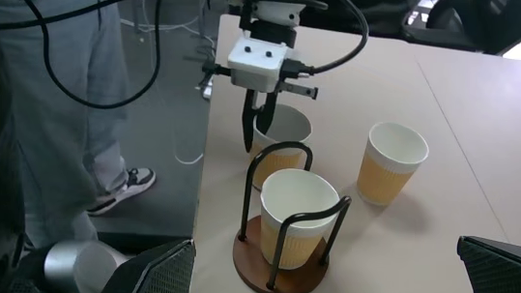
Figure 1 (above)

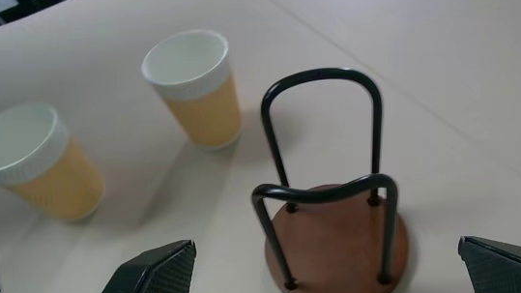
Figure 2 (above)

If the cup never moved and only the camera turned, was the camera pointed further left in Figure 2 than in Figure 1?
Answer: No.
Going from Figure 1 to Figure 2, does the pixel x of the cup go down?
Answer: Yes.
